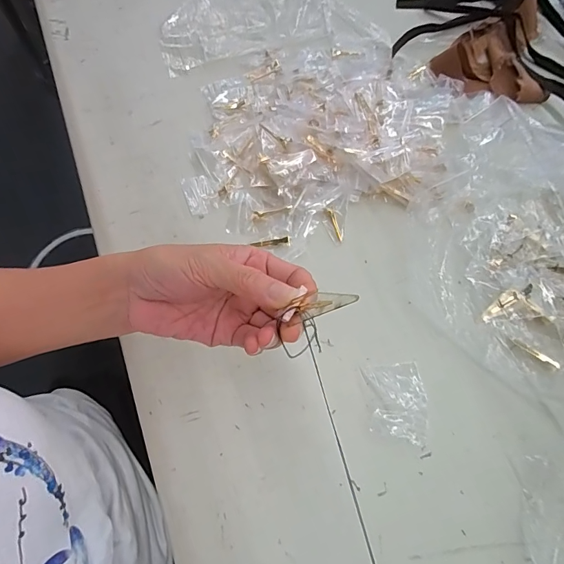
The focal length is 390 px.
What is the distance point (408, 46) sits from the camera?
21.18 inches

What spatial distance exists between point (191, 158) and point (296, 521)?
37.9 centimetres

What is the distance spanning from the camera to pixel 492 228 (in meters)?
0.398

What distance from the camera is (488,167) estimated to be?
1.351 feet

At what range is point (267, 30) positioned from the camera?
1.793 feet

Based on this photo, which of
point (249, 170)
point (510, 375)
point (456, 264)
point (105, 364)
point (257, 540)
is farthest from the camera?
point (105, 364)

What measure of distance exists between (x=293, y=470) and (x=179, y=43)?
22.05 inches

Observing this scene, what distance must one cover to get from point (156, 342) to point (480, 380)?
0.965ft

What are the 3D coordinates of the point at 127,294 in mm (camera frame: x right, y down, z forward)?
(-105, 9, 263)

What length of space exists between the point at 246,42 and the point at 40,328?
0.467 metres

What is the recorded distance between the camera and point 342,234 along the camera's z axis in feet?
1.341

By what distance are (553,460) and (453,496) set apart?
0.264 feet

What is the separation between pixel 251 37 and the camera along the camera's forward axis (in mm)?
544

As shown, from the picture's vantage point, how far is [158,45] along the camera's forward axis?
547 mm

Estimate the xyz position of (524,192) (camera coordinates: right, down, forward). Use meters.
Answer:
(0.255, -0.094, 0.416)

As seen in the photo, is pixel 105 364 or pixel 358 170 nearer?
pixel 358 170

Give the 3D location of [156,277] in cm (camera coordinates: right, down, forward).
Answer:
(-8.0, -0.3, 24.8)

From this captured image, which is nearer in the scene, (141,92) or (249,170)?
(249,170)

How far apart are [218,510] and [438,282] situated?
0.923 ft

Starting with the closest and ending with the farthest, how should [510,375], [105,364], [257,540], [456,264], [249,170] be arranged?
[257,540]
[510,375]
[456,264]
[249,170]
[105,364]

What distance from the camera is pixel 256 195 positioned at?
1.405 ft

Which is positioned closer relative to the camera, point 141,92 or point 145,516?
point 145,516

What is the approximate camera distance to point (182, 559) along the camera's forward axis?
29.8 centimetres
